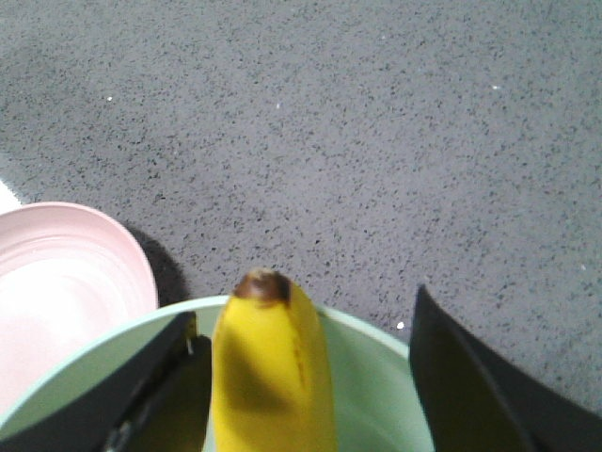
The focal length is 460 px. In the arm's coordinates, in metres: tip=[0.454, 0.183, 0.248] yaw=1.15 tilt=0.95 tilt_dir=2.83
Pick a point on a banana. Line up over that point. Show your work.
Banana: pixel (273, 405)
Where the gripper would land: (326, 374)
Offset right in the image ≈ -0.014 m
Offset up in the image ≈ -0.010 m
Image right, in the arm's axes = (cos(yaw), sin(yaw)) = (cos(1.15), sin(1.15)) = (0.408, 0.913)
Image up, in the arm's axes = (-sin(yaw), cos(yaw)) = (-0.913, 0.408)
Move = offset right × image right + offset up × image up = -0.014 × (0.408, 0.913) + (-0.010) × (-0.913, 0.408) = (0.003, -0.017) m
Goal = tip + move = (0.454, 0.183) + (0.003, -0.017) = (0.457, 0.166) m
Distance to move = √(0.003² + (-0.017)²) = 0.017 m
Lined up before the move (within 0.02 m)? 0.017 < 0.02, so yes
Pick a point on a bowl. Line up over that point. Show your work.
Bowl: pixel (379, 413)
Where the gripper would land: (326, 374)
Offset right in the image ≈ 0.014 m
Offset up in the image ≈ -0.002 m
Image right, in the arm's axes = (cos(yaw), sin(yaw)) = (cos(1.15), sin(1.15)) = (0.408, 0.913)
Image up, in the arm's axes = (-sin(yaw), cos(yaw)) = (-0.913, 0.408)
Move = offset right × image right + offset up × image up = 0.014 × (0.408, 0.913) + (-0.002) × (-0.913, 0.408) = (0.008, 0.012) m
Goal = tip + move = (0.454, 0.183) + (0.008, 0.012) = (0.462, 0.195) m
Distance to move = √(0.008² + 0.012²) = 0.014 m
Lined up before the move (within 0.02 m)? 0.014 < 0.02, so yes
